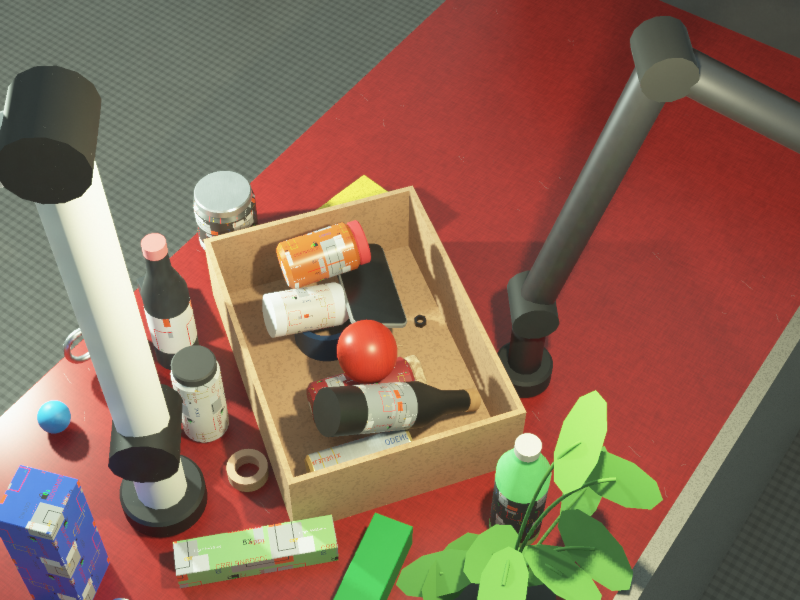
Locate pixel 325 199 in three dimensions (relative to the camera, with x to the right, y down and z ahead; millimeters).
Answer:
(-113, -152, 1885)

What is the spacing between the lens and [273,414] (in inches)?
64.61

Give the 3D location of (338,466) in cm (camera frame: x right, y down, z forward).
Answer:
(-7.2, 19.5, 145.8)

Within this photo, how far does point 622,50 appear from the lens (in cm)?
210.2

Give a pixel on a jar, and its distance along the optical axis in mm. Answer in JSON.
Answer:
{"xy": [200, 393], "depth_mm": 1524}

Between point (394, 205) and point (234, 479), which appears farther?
point (394, 205)

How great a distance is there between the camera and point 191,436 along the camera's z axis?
160.7 cm

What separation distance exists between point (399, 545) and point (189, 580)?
0.831 ft

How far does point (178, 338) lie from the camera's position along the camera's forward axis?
5.359 feet

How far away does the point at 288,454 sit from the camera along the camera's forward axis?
1.603 meters

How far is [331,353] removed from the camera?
1.681 meters

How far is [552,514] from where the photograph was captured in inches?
61.25

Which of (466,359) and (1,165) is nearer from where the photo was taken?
(1,165)

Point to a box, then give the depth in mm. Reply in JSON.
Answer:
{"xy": [255, 551], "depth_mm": 1483}

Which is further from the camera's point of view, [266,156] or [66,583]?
[266,156]

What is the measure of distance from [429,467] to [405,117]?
68.5 centimetres

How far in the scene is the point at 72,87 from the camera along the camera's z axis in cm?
105.2

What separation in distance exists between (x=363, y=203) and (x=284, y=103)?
1.599m

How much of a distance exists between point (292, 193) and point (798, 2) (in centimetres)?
88.3
